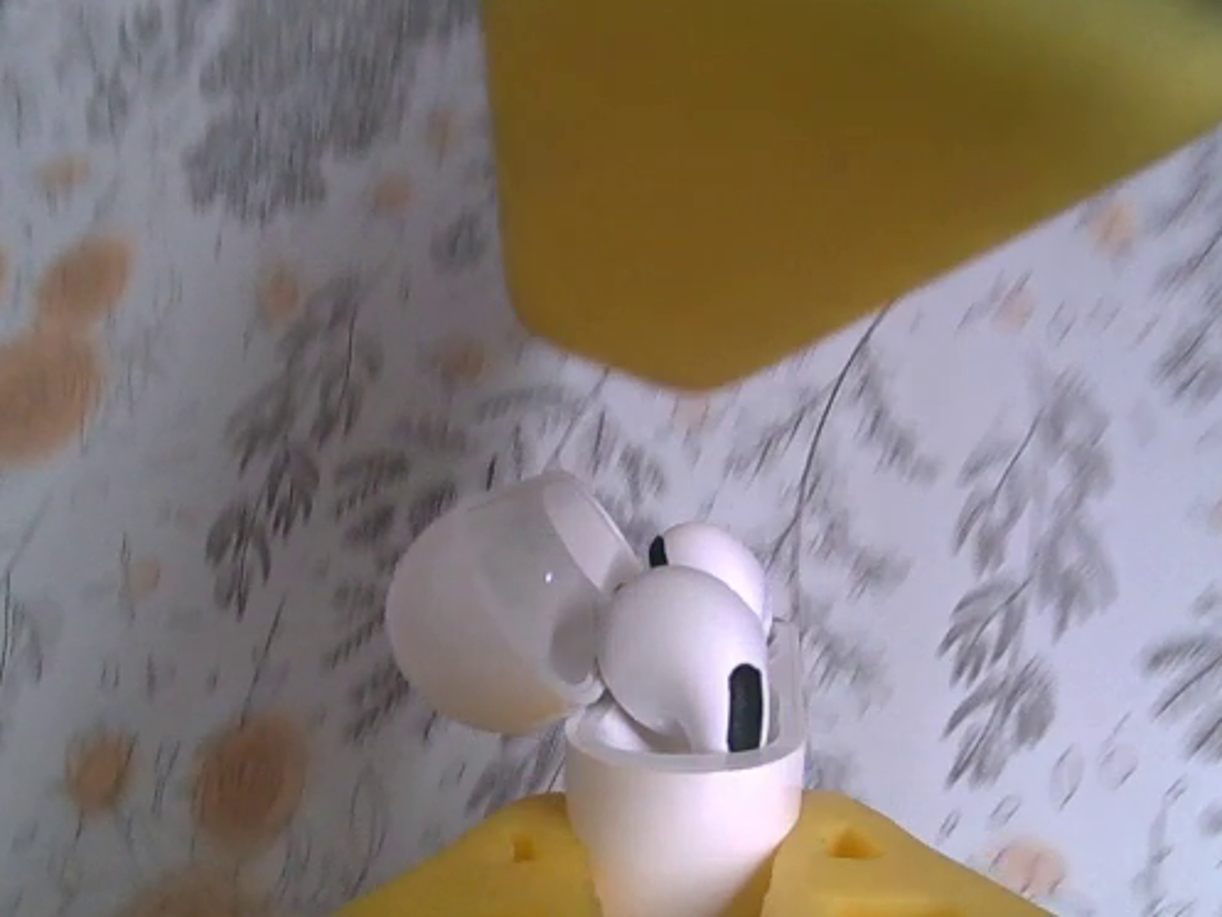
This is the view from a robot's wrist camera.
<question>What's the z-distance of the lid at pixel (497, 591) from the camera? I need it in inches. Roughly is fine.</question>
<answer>3 inches</answer>
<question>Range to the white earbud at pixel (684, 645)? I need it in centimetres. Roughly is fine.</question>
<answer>8 centimetres</answer>
